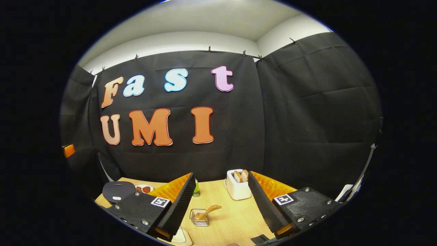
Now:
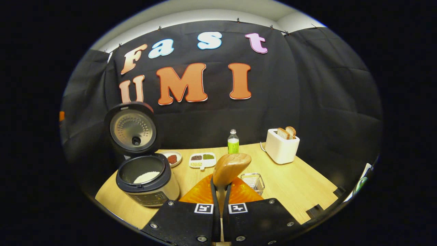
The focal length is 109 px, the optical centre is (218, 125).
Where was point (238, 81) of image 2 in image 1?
[200, 126]
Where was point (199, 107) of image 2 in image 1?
[166, 150]
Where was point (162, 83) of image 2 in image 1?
[134, 125]
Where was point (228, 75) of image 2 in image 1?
[191, 120]
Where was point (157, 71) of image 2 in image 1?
[129, 113]
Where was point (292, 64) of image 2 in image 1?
[260, 98]
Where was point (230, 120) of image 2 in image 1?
[195, 161]
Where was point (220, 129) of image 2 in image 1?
[186, 168]
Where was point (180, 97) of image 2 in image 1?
[149, 140]
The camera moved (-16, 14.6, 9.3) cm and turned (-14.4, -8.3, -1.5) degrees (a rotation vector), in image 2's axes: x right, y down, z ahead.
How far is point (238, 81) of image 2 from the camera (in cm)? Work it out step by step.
In image 1: (200, 126)
Lens distortion: too large to triangulate
Depth by eye ~ 71.7 cm
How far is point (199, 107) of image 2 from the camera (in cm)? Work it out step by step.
In image 1: (166, 150)
Lens distortion: too large to triangulate
Depth by eye ~ 74.6 cm
